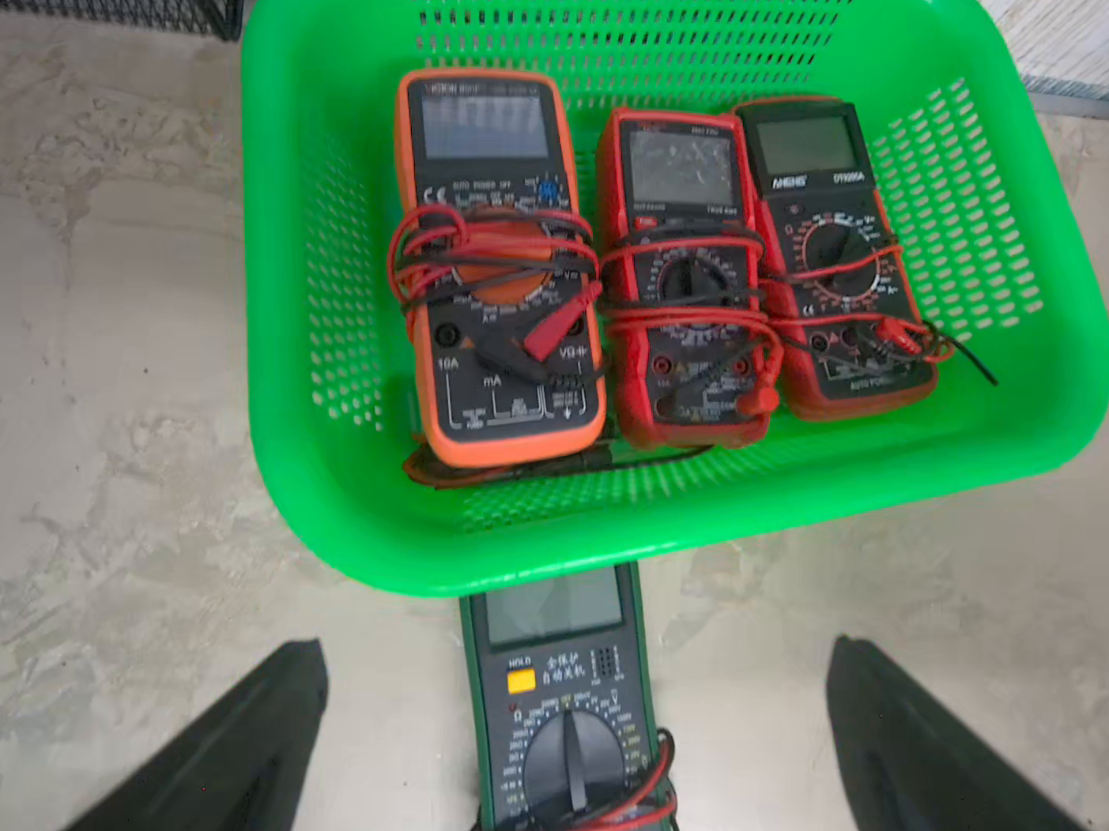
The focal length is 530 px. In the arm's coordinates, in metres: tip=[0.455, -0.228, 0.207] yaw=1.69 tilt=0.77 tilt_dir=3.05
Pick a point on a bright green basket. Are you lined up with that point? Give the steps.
Bright green basket: at (701, 22)
Where the gripper would land if lowered straight down: (516, 586)
Gap right in the picture ≈ 0.085 m
Gap up in the picture ≈ 0.268 m
Picture right, in the arm's axes = (cos(yaw), sin(yaw)) = (cos(1.69), sin(1.69)) = (-0.119, 0.993)
Picture up, in the arm's axes = (-sin(yaw), cos(yaw)) = (-0.993, -0.119)
Move = gap right * picture right + gap up * picture up = 0.085 * (-0.119, 0.993) + 0.268 * (-0.993, -0.119) = (-0.276, 0.053) m
Goal = tip + move = (0.455, -0.228) + (-0.276, 0.053) = (0.179, -0.175) m
Distance to move = sqrt((-0.276)^2 + 0.053^2) = 0.281 m
Lined up (within 0.02 m)? 0.281 >= 0.02, so no
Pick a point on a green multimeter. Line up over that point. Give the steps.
Green multimeter: at (553, 638)
Where the gripper would land if lowered straight down: (516, 586)
Gap right in the picture ≈ 0.018 m
Gap up in the picture ≈ -0.020 m
Picture right, in the arm's axes = (cos(yaw), sin(yaw)) = (cos(1.69), sin(1.69)) = (-0.119, 0.993)
Picture up, in the arm's axes = (-sin(yaw), cos(yaw)) = (-0.993, -0.119)
Move = gap right * picture right + gap up * picture up = 0.018 * (-0.119, 0.993) + (-0.020) * (-0.993, -0.119) = (0.018, 0.020) m
Goal = tip + move = (0.455, -0.228) + (0.018, 0.020) = (0.473, -0.208) m
Distance to move = sqrt(0.018^2 + 0.020^2) = 0.027 m
Lined up already (within 0.02 m)? 0.027 >= 0.02, so no
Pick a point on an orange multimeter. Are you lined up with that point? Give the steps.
Orange multimeter: at (490, 253)
Where the gripper would land if lowered straight down: (516, 586)
Gap right in the picture ≈ -0.019 m
Gap up in the picture ≈ 0.125 m
Picture right, in the arm's axes = (cos(yaw), sin(yaw)) = (cos(1.69), sin(1.69)) = (-0.119, 0.993)
Picture up, in the arm's axes = (-sin(yaw), cos(yaw)) = (-0.993, -0.119)
Move = gap right * picture right + gap up * picture up = -0.019 * (-0.119, 0.993) + 0.125 * (-0.993, -0.119) = (-0.122, -0.034) m
Goal = tip + move = (0.455, -0.228) + (-0.122, -0.034) = (0.333, -0.262) m
Distance to move = sqrt((-0.122)^2 + (-0.034)^2) = 0.127 m
Lined up (within 0.02 m)? 0.127 >= 0.02, so no
